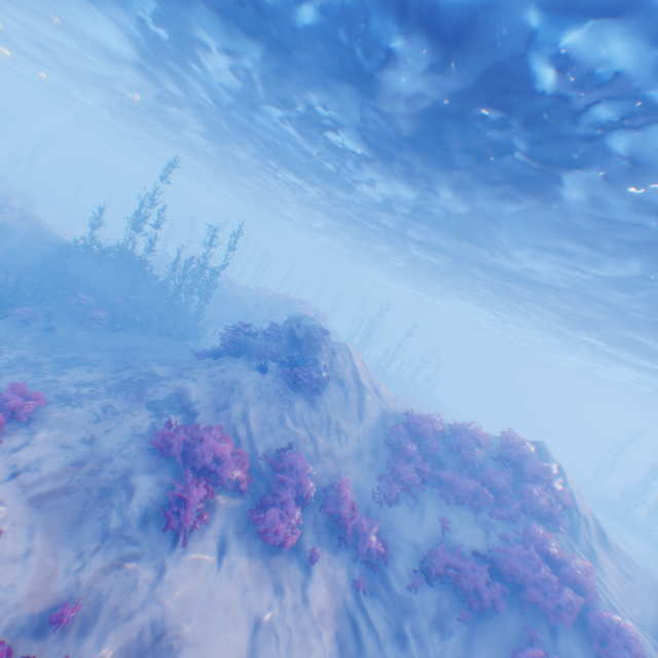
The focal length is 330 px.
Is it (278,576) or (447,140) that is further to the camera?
(447,140)

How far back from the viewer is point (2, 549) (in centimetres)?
566

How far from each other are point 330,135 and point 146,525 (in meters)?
16.1

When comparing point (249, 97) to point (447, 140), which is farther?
point (249, 97)

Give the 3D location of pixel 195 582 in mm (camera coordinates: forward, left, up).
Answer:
(6688, 2706, -5151)

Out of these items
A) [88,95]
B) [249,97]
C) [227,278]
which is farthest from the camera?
[88,95]

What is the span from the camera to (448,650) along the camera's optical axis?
815 cm

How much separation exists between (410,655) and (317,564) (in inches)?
117

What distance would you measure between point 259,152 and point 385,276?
108ft

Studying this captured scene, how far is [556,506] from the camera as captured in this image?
464 inches

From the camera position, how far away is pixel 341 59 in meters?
10.1

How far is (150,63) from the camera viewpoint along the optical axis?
17.6 meters

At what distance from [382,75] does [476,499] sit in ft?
46.3

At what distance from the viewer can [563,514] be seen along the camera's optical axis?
1205 cm

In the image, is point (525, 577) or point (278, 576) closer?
point (278, 576)

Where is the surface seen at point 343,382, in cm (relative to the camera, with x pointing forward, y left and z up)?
(1378, -62, -226)

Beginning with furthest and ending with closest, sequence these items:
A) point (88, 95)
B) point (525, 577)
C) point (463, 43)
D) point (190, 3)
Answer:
1. point (88, 95)
2. point (190, 3)
3. point (525, 577)
4. point (463, 43)

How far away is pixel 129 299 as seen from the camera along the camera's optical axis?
692 inches

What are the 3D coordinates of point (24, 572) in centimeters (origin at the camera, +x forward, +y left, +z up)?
(555, 514, -410)

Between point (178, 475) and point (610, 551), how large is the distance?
15226 mm

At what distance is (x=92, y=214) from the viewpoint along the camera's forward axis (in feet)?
173

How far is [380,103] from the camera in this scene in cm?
1119

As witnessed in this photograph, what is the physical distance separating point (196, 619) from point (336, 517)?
4.44m
